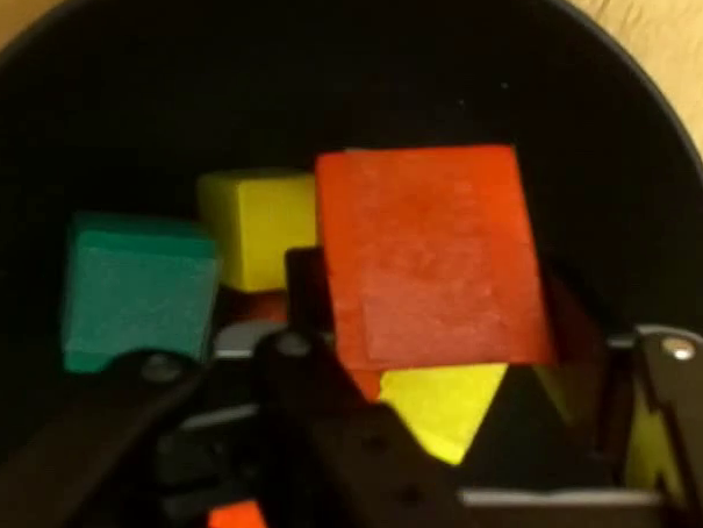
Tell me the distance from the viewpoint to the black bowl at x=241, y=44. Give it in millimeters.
About 194 millimeters from the camera.

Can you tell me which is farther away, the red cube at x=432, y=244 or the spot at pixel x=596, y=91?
Farther: the spot at pixel x=596, y=91

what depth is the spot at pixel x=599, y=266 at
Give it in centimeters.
21.1 centimeters, roughly.

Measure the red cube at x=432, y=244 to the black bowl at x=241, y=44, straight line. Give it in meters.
About 0.072 meters.

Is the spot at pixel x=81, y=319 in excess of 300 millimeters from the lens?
no

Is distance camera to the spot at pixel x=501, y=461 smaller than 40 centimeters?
yes

